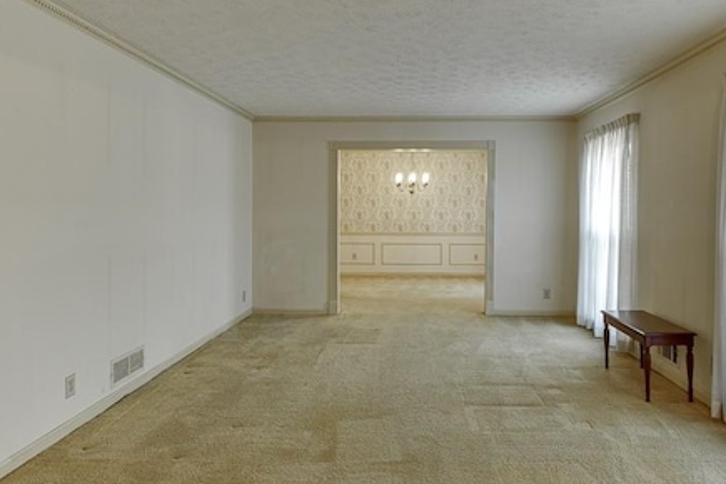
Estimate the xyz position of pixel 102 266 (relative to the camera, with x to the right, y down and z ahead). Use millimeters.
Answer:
(-1776, 155, 3574)

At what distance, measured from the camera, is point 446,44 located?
3472mm

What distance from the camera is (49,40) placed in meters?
3.01

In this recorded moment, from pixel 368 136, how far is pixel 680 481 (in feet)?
16.6

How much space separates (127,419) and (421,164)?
8.02 m

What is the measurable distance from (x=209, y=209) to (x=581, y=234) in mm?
4283

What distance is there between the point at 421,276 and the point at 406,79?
21.0 ft

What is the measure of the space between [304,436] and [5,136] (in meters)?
2.36

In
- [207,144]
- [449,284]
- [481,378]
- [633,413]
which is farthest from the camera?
[449,284]

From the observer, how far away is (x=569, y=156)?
20.8 feet

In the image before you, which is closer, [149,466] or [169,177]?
[149,466]

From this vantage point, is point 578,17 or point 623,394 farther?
point 623,394

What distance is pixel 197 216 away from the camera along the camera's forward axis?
511 centimetres

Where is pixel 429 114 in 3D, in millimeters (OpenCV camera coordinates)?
(847, -1606, 6104)

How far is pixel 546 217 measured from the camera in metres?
6.44

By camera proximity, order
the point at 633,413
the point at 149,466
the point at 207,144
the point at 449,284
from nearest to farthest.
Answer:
the point at 149,466 → the point at 633,413 → the point at 207,144 → the point at 449,284

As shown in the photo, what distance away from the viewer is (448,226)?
1053 centimetres

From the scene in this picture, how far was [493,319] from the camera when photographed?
637cm

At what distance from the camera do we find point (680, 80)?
12.4ft

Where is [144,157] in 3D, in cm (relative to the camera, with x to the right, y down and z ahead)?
(-173, -68, 407)

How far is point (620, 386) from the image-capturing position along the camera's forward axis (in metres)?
3.93

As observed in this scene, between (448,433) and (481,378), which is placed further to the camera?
(481,378)

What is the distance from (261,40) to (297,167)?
3.20 meters
